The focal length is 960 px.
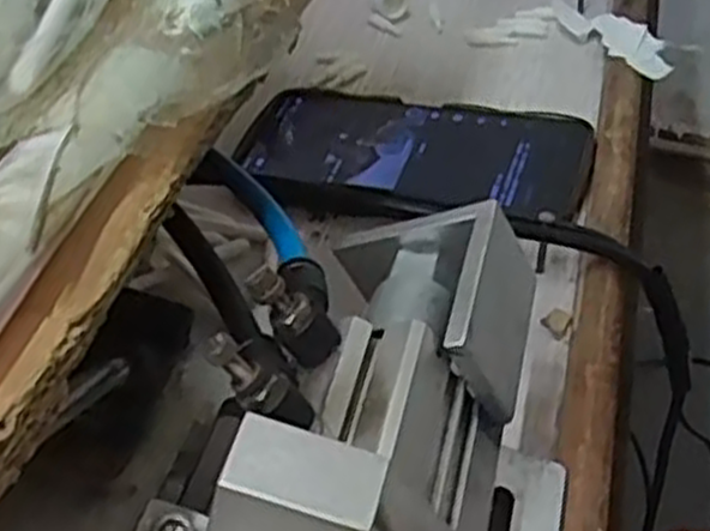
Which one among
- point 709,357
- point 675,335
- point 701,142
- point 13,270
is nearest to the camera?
point 13,270

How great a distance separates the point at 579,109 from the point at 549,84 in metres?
0.04

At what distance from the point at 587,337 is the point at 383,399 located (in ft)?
0.49

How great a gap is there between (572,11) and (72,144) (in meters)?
0.39

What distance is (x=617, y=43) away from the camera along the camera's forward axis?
518 mm

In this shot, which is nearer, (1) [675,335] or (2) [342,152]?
(1) [675,335]

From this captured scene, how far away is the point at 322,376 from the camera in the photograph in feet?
0.83

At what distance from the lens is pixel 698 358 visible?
1.29 metres

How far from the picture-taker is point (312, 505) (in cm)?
21.4

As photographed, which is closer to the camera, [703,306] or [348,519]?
[348,519]

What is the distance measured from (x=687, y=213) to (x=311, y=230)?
44.73 inches

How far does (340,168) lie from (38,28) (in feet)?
0.63

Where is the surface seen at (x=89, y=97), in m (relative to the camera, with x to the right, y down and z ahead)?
(-0.068, -0.043, 0.253)

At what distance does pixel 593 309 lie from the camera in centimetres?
37.8

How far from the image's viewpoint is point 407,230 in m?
0.31

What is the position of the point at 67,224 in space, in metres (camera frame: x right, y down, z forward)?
(-0.065, -0.009, 0.223)

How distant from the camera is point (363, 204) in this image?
43.4cm

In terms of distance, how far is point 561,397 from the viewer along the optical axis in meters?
0.35

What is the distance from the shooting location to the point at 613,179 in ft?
1.43

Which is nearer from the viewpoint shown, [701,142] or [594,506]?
[594,506]

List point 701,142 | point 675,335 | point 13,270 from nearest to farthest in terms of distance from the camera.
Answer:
point 13,270
point 675,335
point 701,142

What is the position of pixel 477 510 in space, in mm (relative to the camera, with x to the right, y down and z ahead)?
(33, 66, 256)
